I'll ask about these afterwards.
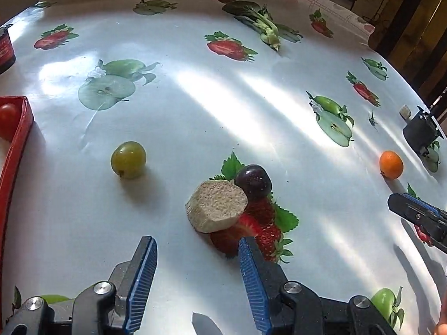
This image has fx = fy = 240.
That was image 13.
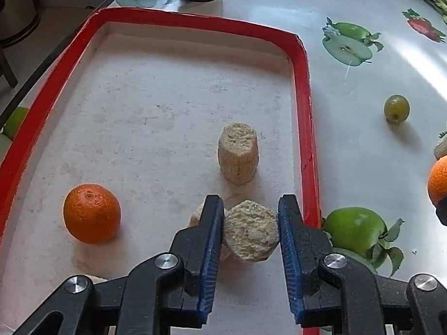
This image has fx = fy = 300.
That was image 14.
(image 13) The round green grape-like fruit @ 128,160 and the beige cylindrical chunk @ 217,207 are 7 centimetres apart.
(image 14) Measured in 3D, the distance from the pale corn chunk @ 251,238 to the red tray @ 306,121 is 13 centimetres.
